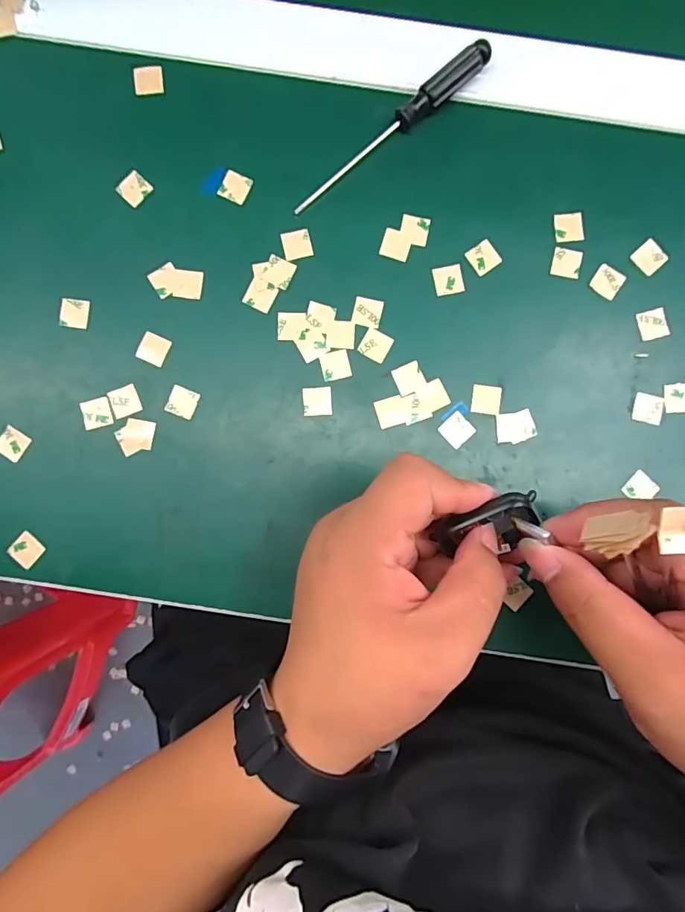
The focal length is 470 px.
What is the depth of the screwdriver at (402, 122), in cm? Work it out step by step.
Edges: (298, 215), (488, 40)
Real size across the line of sight ~ 14.0 cm
Size in pixels = sqrt((488 - 298)**2 + (215 - 40)**2) = 258 px
Distance = focal length * real size / size in pixels = 470 * 14.0 / 258 = 25.5 cm
